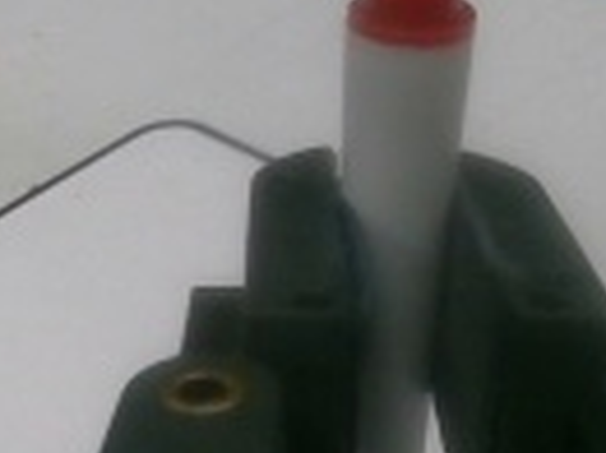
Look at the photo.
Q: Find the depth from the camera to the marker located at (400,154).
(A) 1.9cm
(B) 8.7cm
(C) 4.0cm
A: (B) 8.7cm
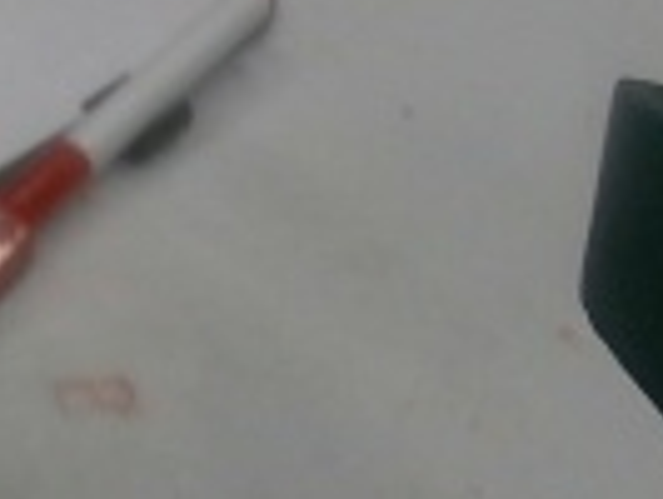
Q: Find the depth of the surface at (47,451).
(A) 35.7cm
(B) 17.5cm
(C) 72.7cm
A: (B) 17.5cm
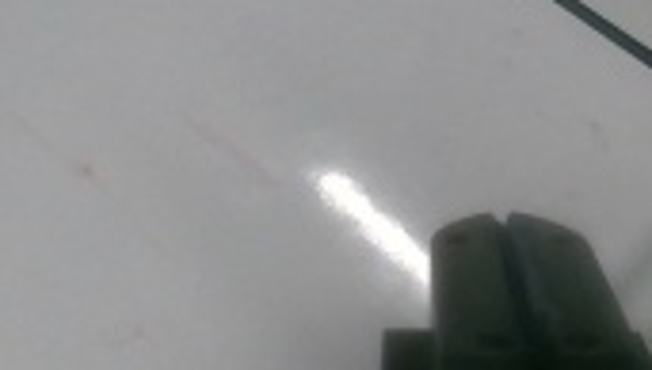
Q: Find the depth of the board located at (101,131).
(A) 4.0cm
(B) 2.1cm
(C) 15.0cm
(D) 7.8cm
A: (C) 15.0cm
